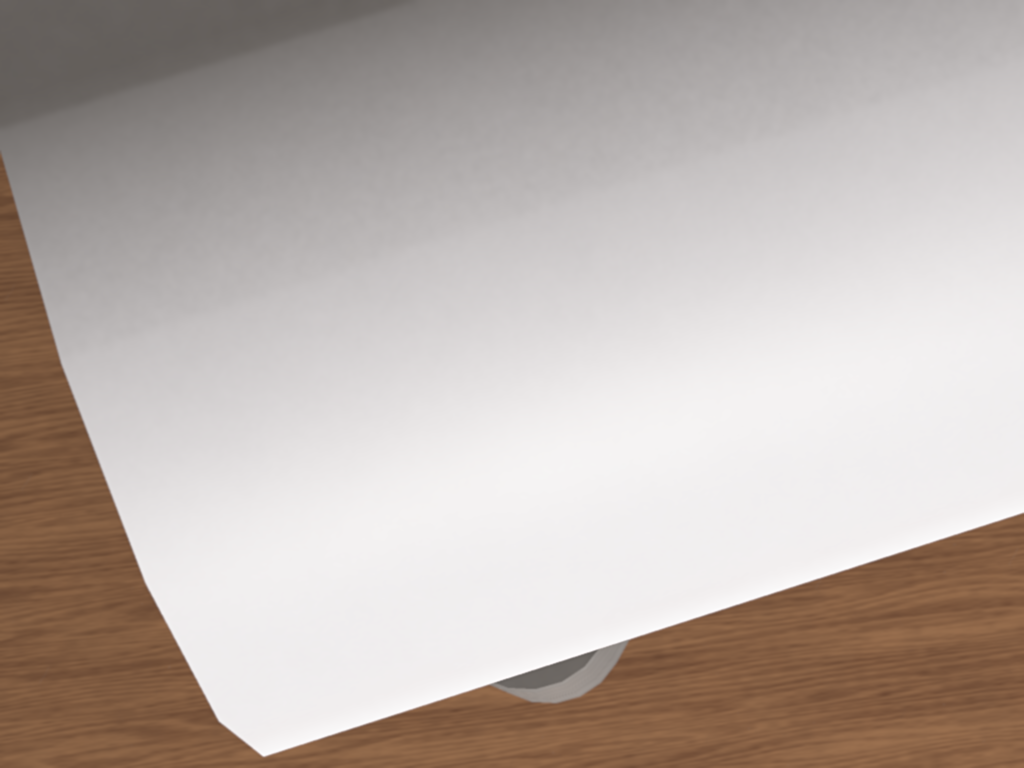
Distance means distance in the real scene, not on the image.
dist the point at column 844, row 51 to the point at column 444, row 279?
4.4 cm.
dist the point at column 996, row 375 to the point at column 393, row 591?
6.5 cm.
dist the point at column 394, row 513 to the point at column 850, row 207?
5.3 cm.
